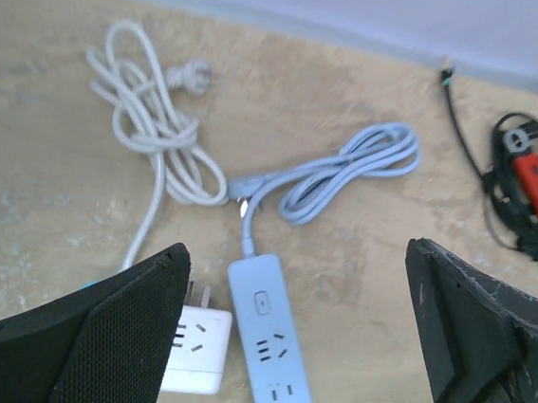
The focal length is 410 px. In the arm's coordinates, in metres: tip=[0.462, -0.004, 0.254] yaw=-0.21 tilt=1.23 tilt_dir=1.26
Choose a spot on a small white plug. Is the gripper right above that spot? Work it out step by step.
Small white plug: pixel (187, 76)
Going straight down, the gripper lands at: (244, 297)
Error right in the picture ≈ -0.070 m
Error up in the picture ≈ 0.202 m
Picture right, in the arm's axes = (cos(yaw), sin(yaw)) = (cos(-0.21), sin(-0.21)) = (0.978, -0.208)
Picture up, in the arm's axes = (-sin(yaw), cos(yaw)) = (0.208, 0.978)
Move = error right · picture right + error up · picture up = -0.070 · (0.978, -0.208) + 0.202 · (0.208, 0.978) = (-0.026, 0.212) m
Goal = tip + move = (0.462, -0.004) + (-0.026, 0.212) = (0.436, 0.208) m
Distance to move = √((-0.026)² + 0.212²) = 0.214 m
Lined up (within 0.02 m)? 0.214 ≥ 0.02, so no
